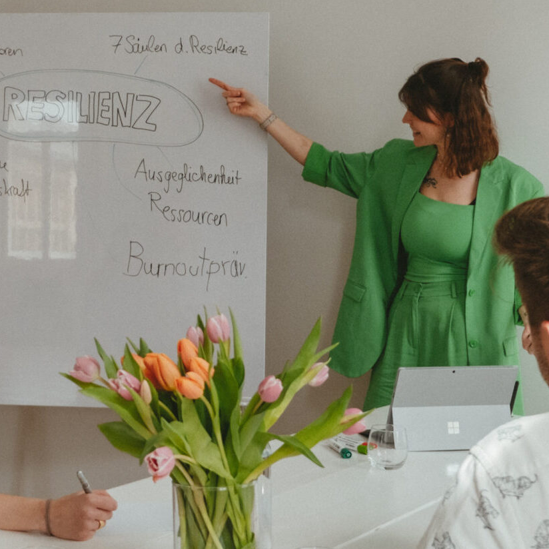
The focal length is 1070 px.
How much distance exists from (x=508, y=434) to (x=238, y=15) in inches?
95.1

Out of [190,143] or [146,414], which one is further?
[190,143]

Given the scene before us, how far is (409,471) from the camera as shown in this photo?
214cm

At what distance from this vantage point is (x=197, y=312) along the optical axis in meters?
3.40

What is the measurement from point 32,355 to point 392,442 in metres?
1.72

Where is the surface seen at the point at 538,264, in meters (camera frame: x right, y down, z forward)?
(0.29, -0.01, 1.19)

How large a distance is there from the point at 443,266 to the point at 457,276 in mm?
50

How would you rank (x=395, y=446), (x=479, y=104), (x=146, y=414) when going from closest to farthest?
1. (x=146, y=414)
2. (x=395, y=446)
3. (x=479, y=104)

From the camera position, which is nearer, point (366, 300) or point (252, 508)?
point (252, 508)

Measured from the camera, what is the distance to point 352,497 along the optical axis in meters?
1.96

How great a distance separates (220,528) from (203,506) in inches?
1.4

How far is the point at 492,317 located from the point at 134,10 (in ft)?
5.25

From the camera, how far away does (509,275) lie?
3.06 m

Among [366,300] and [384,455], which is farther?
[366,300]

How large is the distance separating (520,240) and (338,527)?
2.50 feet

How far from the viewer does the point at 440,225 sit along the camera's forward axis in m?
3.06

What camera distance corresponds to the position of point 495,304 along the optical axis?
3067 millimetres

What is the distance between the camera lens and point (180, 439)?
1.29 meters

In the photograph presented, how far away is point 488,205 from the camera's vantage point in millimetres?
3048

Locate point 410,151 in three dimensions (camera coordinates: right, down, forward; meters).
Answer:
(0.40, -0.36, 3.16)

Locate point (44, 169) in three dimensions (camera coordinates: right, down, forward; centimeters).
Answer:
(-75, -34, 346)

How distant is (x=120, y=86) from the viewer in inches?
134

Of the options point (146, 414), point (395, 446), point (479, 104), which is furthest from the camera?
point (479, 104)
